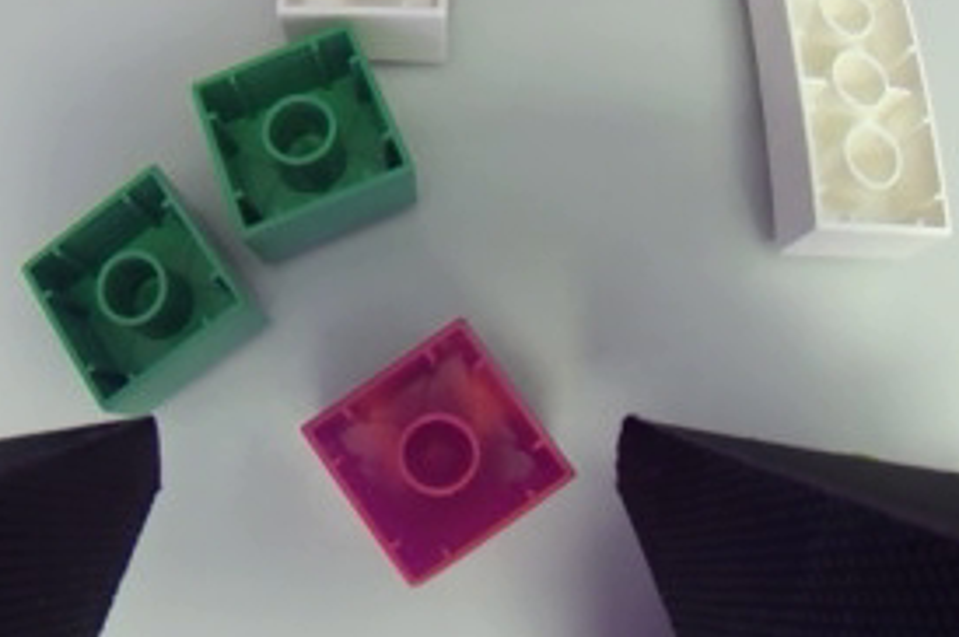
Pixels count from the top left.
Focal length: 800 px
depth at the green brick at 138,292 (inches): 5.6
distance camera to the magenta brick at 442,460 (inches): 4.9
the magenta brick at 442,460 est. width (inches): 1.2
